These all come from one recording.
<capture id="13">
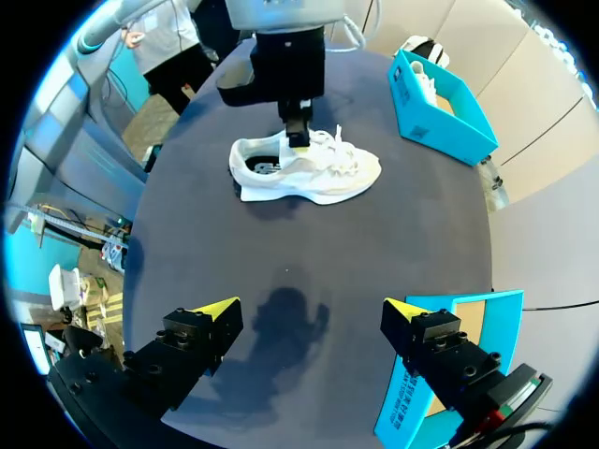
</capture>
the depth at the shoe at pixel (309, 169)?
29.3 cm
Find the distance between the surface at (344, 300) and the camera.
34.6 cm
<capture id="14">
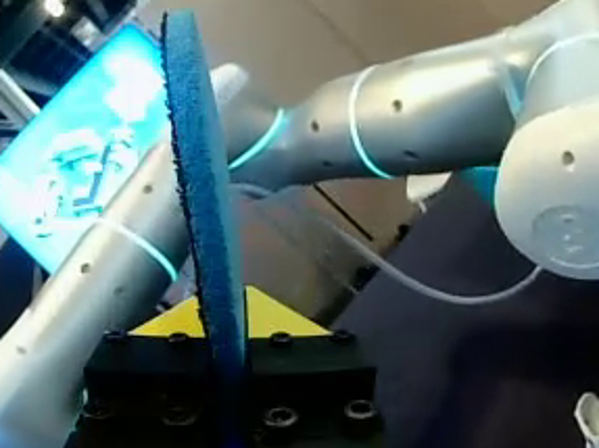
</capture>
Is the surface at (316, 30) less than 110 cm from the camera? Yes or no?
No
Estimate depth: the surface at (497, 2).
218.7 cm
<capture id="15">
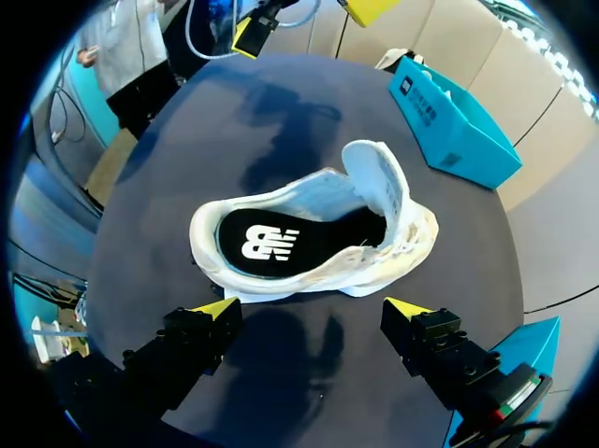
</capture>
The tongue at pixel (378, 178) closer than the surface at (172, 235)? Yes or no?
Yes
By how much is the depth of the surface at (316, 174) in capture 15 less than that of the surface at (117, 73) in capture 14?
147.6 cm
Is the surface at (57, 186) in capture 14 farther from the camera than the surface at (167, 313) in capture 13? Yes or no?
Yes
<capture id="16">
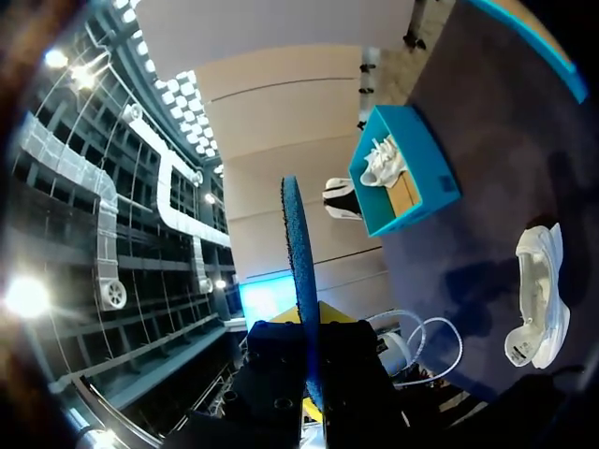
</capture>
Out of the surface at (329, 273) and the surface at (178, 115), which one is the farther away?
The surface at (178, 115)
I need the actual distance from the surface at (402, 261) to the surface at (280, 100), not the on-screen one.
198.8 cm
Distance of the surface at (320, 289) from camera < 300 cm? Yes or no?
Yes
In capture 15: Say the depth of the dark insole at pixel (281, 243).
17.0 cm
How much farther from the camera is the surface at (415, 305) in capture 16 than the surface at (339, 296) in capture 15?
47.2 cm
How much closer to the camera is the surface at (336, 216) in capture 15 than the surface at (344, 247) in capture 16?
191.4 cm
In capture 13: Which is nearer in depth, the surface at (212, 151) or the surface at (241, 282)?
The surface at (241, 282)
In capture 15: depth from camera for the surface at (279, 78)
41.5 cm
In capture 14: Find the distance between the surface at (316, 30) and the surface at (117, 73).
98.9 cm
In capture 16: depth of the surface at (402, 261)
77.5 cm
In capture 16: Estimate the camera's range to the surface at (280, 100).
179.0 cm
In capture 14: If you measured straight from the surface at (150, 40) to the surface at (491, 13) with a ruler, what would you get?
197.4 cm
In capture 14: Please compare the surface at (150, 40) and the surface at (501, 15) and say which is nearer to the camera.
The surface at (150, 40)
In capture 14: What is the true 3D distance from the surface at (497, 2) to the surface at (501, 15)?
8.9 cm
